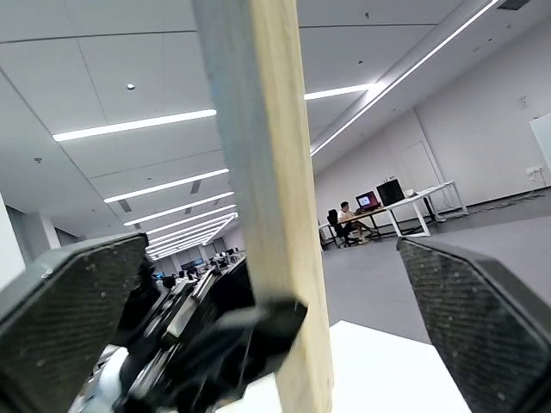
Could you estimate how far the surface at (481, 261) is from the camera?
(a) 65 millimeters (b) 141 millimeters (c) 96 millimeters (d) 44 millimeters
a
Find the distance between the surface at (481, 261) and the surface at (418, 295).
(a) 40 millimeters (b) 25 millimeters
b
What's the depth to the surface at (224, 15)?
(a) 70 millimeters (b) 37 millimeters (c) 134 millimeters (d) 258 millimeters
a
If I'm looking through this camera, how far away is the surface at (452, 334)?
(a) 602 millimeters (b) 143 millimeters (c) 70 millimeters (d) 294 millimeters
c
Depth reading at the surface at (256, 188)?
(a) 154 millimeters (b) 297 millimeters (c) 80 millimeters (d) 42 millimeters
c
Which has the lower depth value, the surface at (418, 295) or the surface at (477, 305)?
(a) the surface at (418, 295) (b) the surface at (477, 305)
b
